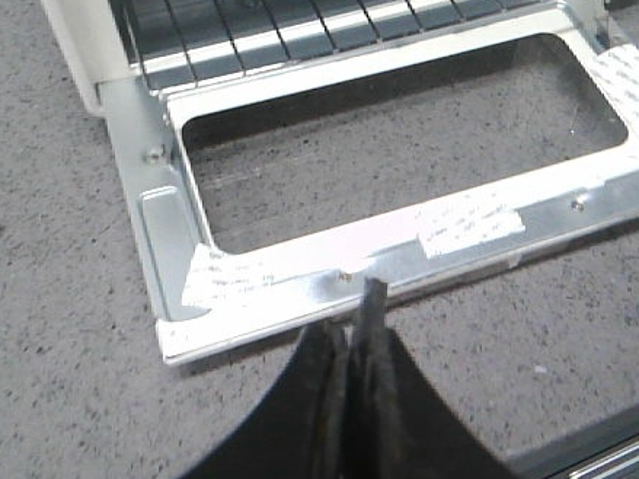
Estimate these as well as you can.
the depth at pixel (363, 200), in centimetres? Its depth is about 38.3 centimetres.
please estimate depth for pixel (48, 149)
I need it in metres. Roughly 0.409 metres from the viewpoint.
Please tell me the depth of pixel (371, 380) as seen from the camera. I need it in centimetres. About 10.2 centimetres from the camera.
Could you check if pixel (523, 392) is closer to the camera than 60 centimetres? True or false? True
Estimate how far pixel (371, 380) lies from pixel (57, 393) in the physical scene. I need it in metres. Looks like 0.264 metres.
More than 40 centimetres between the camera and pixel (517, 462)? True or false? False
